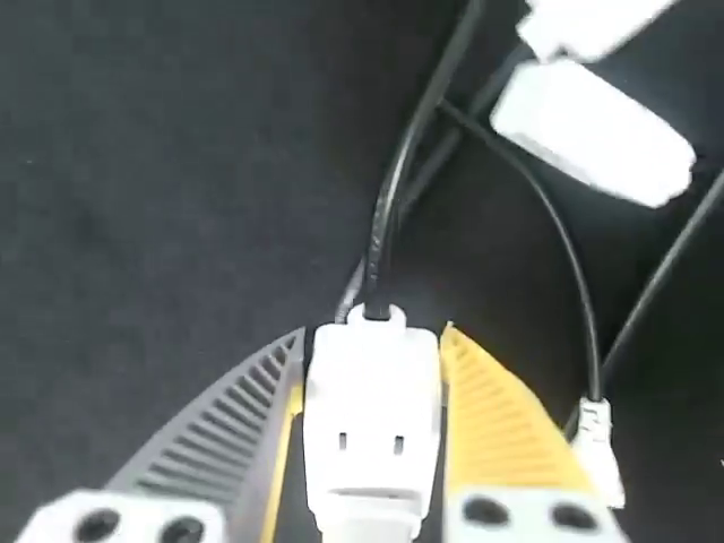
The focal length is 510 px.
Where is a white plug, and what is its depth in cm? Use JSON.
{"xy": [592, 441], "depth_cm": 18.8}
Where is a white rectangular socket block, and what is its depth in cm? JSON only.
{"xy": [571, 119], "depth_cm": 13.1}
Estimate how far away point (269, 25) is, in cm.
15.3
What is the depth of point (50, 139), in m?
0.17
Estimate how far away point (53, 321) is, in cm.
18.8
